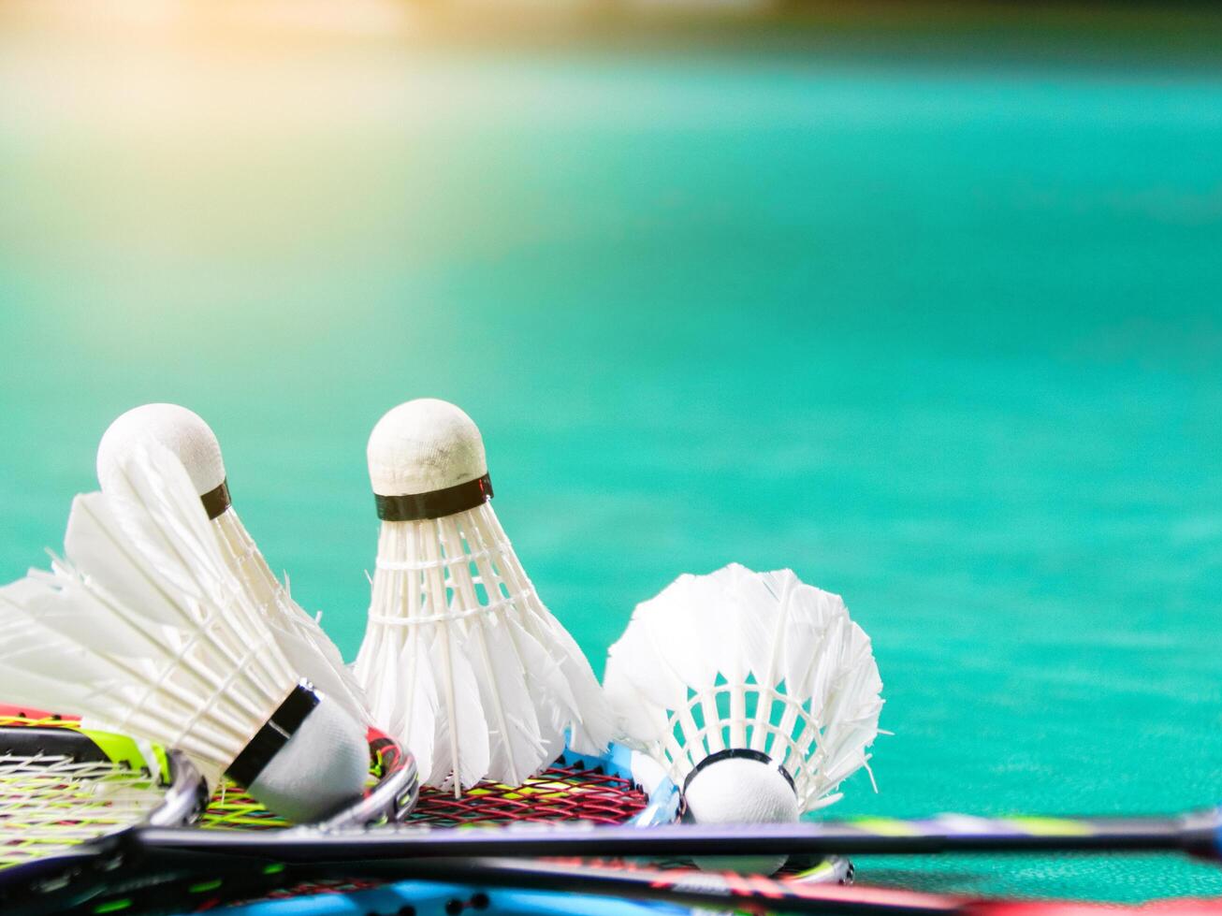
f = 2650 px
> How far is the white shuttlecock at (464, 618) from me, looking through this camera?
59.2 cm
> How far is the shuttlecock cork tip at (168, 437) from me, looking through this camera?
56.9 cm
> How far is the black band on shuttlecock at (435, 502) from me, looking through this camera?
57.8 cm
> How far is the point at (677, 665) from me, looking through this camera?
61.3 cm
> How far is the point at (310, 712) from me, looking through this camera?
52.6 cm
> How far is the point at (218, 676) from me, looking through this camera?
53.2 cm
